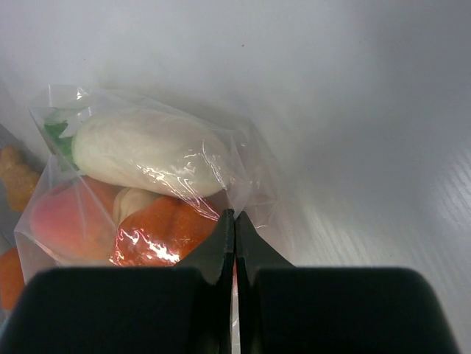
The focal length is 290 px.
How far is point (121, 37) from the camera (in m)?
0.23
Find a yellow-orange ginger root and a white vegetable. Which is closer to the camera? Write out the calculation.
Yellow-orange ginger root: pixel (20, 180), depth: about 33.6 cm
White vegetable: pixel (157, 151), depth: about 16.2 cm
Comparison: 16.2 < 33.6
Answer: white vegetable
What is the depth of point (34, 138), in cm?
35.6
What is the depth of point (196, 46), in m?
0.19
